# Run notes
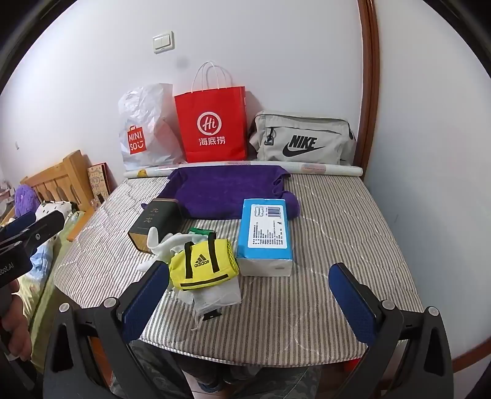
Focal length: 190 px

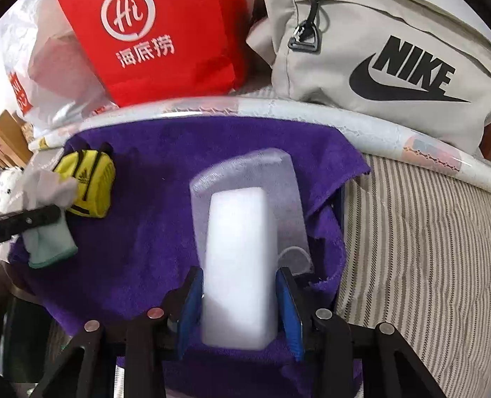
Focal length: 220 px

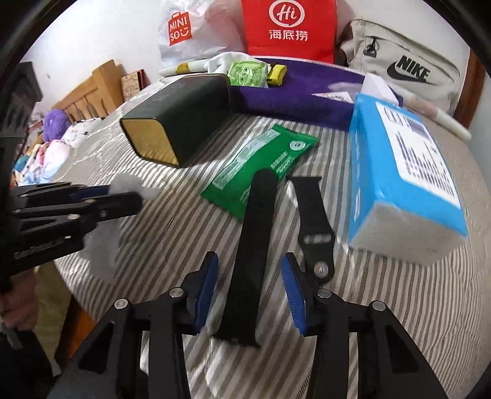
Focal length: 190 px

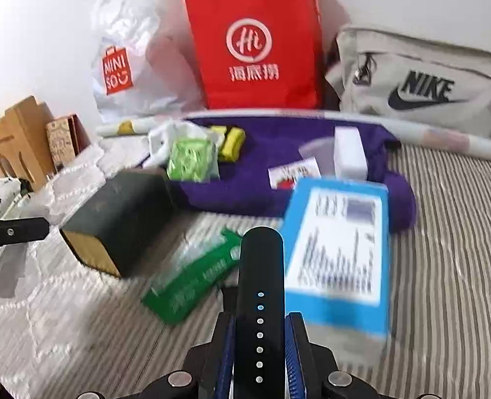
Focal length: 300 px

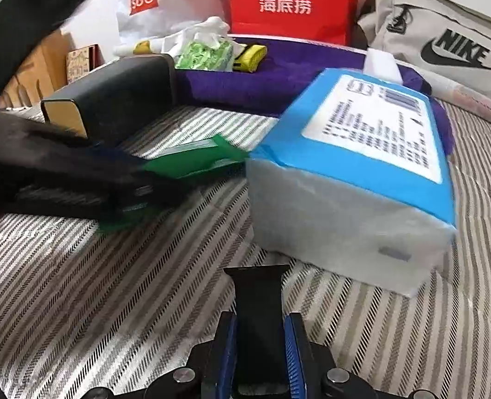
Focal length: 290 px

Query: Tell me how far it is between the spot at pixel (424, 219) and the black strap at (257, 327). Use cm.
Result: About 8.2 cm.
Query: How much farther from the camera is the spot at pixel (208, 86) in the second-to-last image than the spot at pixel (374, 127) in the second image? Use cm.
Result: 42.2 cm.
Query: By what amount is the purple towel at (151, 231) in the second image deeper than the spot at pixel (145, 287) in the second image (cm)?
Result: About 2.7 cm.
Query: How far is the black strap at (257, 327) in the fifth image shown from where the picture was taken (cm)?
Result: About 11.4 cm.
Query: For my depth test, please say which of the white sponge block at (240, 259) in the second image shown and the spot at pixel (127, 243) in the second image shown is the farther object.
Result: The spot at pixel (127, 243) in the second image shown.
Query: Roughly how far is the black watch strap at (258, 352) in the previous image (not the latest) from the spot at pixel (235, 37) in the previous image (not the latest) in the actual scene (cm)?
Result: About 53.9 cm.
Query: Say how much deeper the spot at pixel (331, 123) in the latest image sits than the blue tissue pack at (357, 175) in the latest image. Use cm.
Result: About 2.8 cm.
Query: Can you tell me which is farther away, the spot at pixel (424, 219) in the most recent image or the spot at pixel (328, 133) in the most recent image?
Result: The spot at pixel (328, 133) in the most recent image.
